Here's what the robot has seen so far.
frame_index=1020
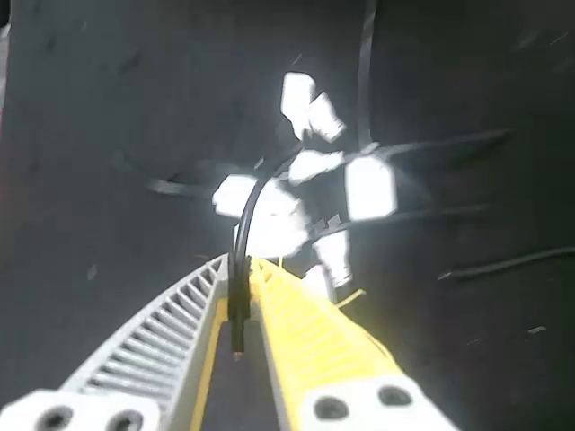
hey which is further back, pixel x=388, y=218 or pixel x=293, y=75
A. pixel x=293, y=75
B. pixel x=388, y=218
A.

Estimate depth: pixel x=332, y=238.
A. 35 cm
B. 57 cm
A.

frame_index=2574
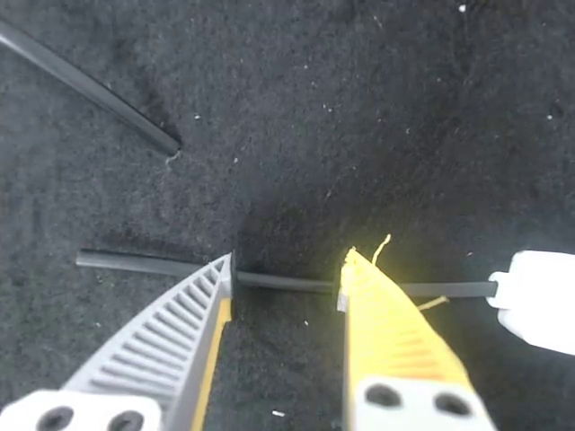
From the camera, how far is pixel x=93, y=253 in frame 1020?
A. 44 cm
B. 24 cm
A.

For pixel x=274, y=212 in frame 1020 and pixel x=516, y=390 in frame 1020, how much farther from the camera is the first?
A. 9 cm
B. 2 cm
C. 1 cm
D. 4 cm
A.

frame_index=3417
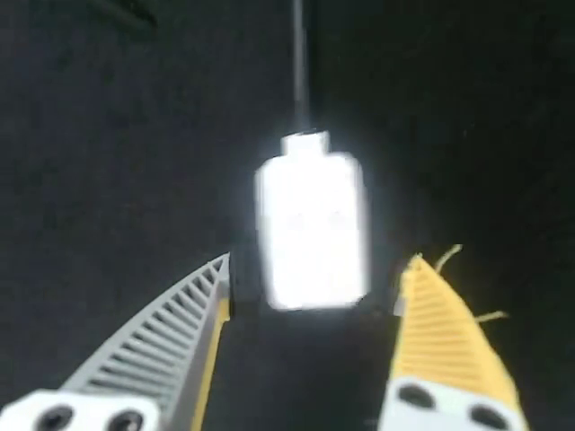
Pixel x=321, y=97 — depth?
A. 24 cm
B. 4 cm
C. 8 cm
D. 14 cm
D.

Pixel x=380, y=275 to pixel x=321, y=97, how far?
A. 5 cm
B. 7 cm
B.

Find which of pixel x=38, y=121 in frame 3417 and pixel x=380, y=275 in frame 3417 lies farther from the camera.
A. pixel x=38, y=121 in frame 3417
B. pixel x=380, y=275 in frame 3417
B.

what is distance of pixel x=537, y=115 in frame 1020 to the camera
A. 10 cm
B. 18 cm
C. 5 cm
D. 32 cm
D.

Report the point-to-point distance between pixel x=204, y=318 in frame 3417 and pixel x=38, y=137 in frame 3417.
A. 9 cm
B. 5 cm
A.

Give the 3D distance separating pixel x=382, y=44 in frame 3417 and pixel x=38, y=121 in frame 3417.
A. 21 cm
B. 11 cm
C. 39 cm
B.

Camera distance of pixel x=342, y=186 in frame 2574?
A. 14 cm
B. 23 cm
A.

